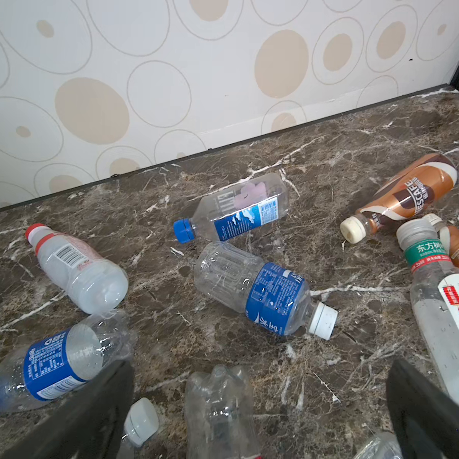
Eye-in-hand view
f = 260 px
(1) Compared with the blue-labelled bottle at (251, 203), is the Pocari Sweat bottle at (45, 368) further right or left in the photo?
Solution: Left.
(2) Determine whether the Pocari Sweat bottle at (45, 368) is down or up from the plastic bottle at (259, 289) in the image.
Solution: Down.
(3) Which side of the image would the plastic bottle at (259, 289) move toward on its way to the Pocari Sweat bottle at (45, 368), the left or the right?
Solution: Left.
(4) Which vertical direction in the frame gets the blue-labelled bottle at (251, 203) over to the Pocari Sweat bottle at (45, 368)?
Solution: Down.
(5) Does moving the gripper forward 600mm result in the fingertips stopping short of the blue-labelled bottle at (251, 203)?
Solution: No.
